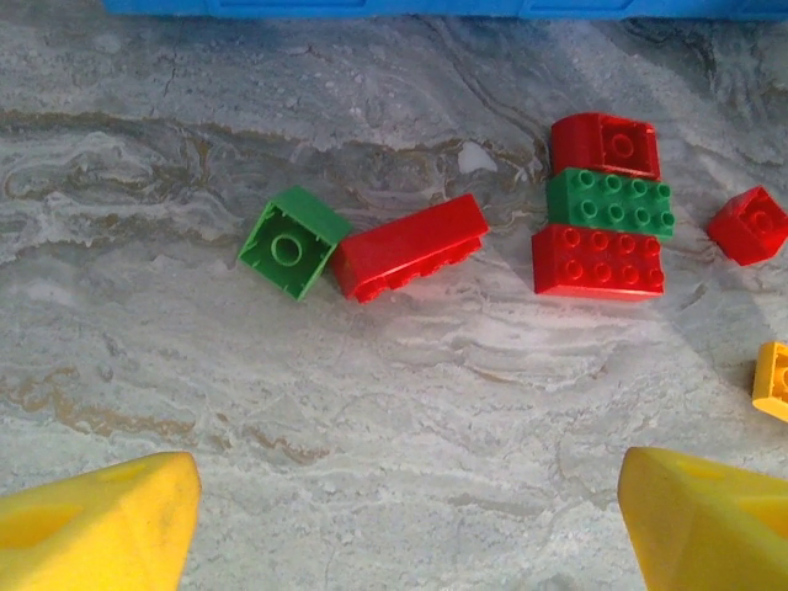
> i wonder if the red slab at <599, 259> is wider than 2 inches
No
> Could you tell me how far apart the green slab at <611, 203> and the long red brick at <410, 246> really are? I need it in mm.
Just about 119 millimeters.
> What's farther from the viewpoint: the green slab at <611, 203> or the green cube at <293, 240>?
That would be the green slab.
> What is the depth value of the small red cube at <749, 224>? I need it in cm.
Looks like 27.1 centimeters.
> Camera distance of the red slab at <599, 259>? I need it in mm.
Looks like 237 millimeters.
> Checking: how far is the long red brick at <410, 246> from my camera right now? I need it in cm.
Looks like 19.8 centimeters.
